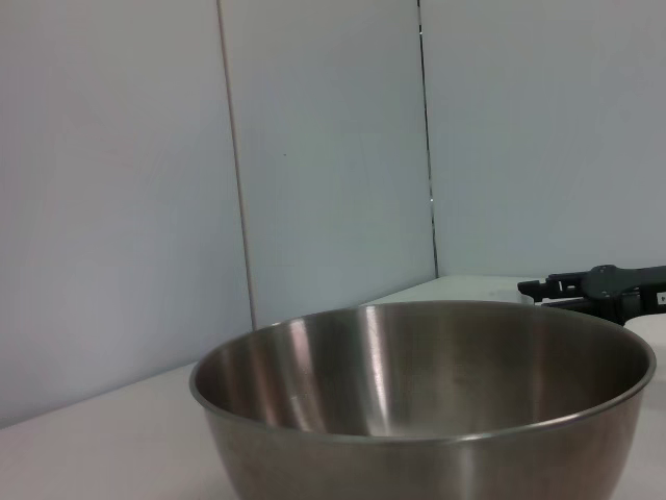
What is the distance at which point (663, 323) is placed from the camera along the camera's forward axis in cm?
63.0

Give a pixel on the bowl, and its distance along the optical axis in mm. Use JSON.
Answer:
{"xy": [426, 407], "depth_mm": 410}

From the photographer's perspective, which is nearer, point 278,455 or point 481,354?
point 278,455

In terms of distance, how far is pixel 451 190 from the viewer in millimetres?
949

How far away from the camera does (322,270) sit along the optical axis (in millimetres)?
793

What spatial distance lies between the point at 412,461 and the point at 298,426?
0.550 ft

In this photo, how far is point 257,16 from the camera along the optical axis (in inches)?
27.51

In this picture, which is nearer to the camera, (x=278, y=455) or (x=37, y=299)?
(x=278, y=455)

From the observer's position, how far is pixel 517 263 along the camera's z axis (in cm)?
90.3

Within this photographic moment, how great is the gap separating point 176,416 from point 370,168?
45.9 cm

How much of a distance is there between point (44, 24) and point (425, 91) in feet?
1.85

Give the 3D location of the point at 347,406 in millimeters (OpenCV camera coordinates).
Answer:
(13, 99, 407)

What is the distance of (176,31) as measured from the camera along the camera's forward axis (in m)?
0.62

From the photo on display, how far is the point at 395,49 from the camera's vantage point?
88.4cm

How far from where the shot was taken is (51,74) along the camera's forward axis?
538 mm

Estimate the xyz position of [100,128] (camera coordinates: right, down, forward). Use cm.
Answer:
(-20.2, -11.1, 57.1)

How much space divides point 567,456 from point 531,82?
69.9 centimetres
